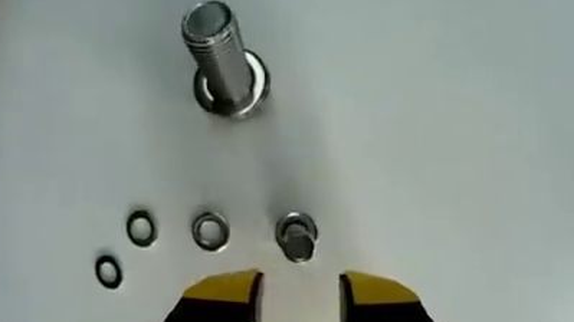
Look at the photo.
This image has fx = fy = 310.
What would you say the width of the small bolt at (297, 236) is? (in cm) 1.9 centimeters
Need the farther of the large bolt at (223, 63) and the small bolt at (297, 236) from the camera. the small bolt
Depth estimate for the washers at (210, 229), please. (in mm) 139 millimeters
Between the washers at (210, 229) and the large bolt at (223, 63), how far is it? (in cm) 7.9 centimeters
